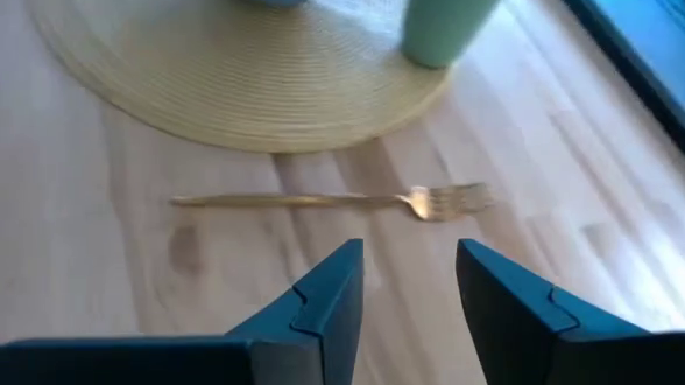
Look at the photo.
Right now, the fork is 17.8 centimetres from the gripper tips.
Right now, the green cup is 23.7 centimetres from the gripper tips.
